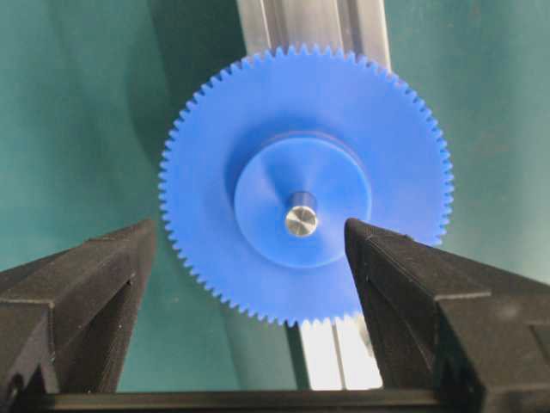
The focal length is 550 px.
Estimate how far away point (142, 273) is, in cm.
15.3
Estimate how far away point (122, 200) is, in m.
0.271
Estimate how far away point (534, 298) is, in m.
0.094
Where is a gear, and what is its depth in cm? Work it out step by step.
Pixel: (315, 137)
Edges: (192, 273), (409, 89)
Size in the image = √((409 - 192)² + (273 - 89)²) = 285 px
Real size ≈ 11.5 cm
Distance = focal length × real size / size in the image = 550 × 11.5 / 285 = 22.2 cm
